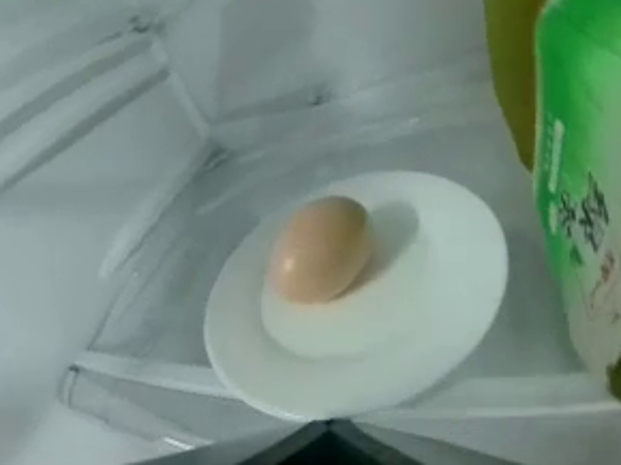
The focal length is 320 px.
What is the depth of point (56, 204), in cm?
19.7
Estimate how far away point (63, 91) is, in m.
0.192
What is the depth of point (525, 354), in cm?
11.2
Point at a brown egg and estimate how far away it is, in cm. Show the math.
Pixel: (322, 249)
Opposite edges: (314, 303), (333, 197)
Size in the image = √((333 - 314)² + (303 - 197)²) = 108 px
Real size ≈ 4.9 cm
Depth = focal length · real size / size in the image = 320 · 4.9 / 108 = 14.5 cm
